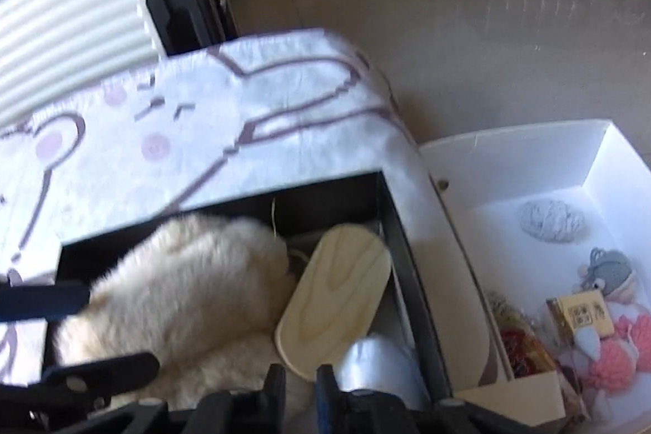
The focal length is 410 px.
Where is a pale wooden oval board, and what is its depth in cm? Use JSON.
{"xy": [330, 311], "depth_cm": 21.9}
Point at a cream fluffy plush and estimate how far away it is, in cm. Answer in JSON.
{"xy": [200, 296], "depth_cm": 19.5}
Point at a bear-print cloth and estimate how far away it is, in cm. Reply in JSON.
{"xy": [238, 118], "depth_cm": 36.6}
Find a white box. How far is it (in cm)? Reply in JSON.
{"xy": [584, 163], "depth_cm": 42.5}
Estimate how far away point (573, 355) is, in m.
0.342
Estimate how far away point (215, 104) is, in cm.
38.6
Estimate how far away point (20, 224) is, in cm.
35.5
